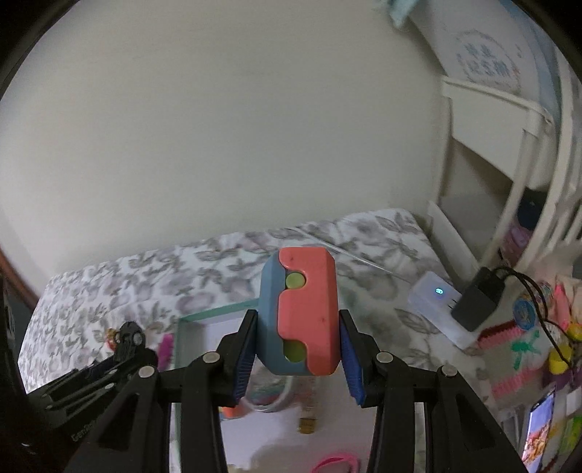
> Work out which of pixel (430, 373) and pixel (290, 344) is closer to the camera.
pixel (430, 373)
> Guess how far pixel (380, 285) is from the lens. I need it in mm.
305 mm
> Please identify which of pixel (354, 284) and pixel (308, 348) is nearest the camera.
pixel (308, 348)
